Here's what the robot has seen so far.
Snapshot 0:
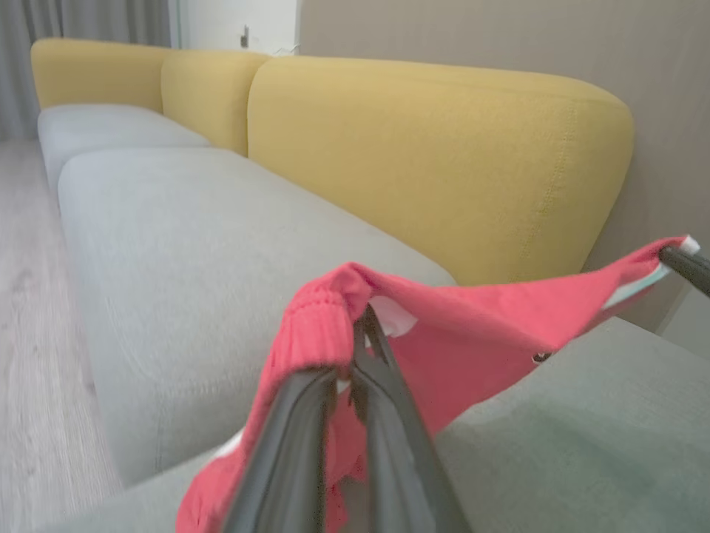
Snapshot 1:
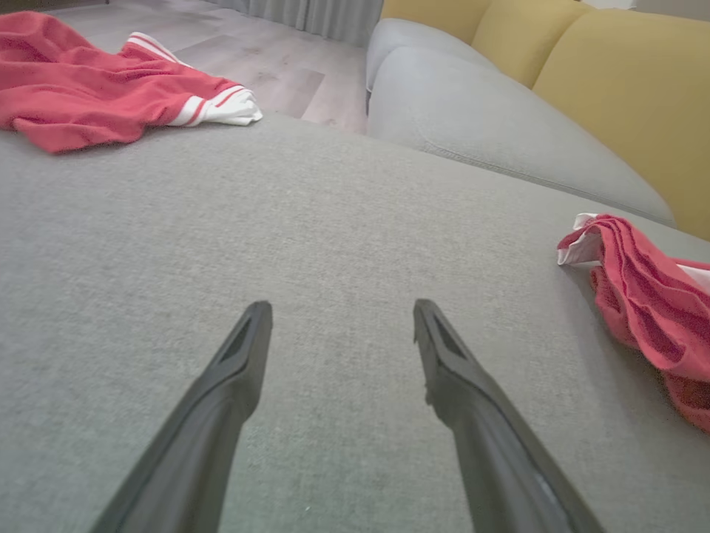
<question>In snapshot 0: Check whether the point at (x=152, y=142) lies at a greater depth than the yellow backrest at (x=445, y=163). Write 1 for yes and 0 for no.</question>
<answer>1</answer>
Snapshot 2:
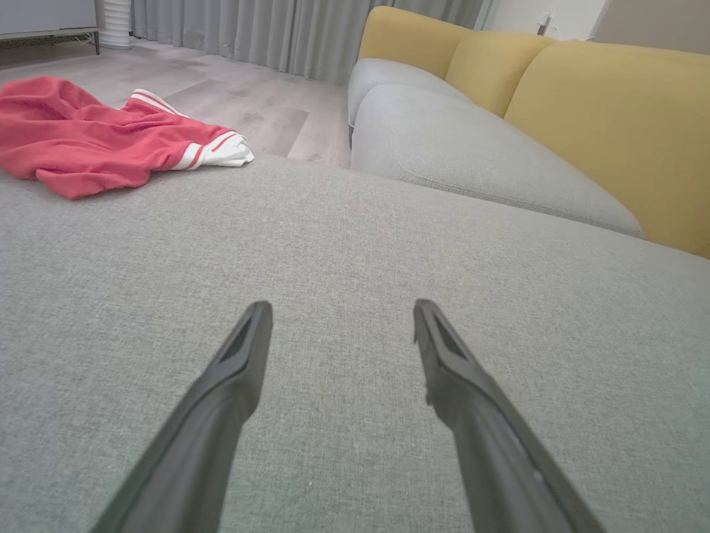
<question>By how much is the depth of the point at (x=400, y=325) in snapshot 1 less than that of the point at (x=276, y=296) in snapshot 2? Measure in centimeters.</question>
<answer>3.1 centimeters</answer>
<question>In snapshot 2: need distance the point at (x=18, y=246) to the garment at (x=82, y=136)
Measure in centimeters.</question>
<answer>Approx. 13.2 centimeters</answer>
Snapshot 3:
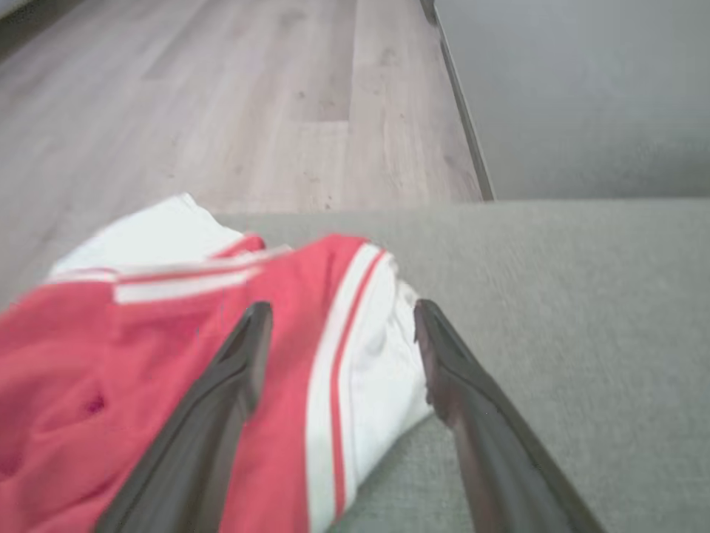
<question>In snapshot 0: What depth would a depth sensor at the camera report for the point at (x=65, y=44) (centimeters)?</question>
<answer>Approx. 186.5 centimeters</answer>
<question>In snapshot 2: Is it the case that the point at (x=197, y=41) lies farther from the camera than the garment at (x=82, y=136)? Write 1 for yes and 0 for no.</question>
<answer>1</answer>
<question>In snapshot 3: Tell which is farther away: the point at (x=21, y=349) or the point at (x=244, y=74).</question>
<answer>The point at (x=244, y=74)</answer>
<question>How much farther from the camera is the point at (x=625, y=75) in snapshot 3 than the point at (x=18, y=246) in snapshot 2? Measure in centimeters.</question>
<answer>16.3 centimeters</answer>
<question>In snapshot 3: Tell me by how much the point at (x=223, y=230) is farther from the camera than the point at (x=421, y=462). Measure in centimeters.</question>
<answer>Approx. 6.9 centimeters</answer>
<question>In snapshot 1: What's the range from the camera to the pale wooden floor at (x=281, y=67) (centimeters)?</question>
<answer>Approx. 205.3 centimeters</answer>
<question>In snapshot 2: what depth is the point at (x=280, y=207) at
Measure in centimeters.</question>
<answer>Approx. 31.8 centimeters</answer>
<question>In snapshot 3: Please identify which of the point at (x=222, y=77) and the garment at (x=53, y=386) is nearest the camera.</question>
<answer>The garment at (x=53, y=386)</answer>
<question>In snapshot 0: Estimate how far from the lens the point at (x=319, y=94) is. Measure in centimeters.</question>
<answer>Approx. 98.5 centimeters</answer>
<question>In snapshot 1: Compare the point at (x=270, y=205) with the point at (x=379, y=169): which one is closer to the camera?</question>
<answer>The point at (x=270, y=205)</answer>
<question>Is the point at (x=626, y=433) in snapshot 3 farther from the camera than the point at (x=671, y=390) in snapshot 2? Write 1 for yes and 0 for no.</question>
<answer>0</answer>
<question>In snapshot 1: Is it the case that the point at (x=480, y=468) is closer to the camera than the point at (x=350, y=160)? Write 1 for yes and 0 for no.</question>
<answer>1</answer>
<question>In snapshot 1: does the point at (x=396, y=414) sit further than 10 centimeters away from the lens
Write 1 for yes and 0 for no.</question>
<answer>1</answer>
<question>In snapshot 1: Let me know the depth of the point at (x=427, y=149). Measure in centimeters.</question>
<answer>Approx. 62.7 centimeters</answer>
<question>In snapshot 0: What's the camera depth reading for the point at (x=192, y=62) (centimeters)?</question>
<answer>Approx. 166.9 centimeters</answer>
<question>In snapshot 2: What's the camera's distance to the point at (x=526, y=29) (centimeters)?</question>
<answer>Approx. 224.7 centimeters</answer>
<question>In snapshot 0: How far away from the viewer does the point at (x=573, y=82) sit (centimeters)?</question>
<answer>Approx. 63.4 centimeters</answer>
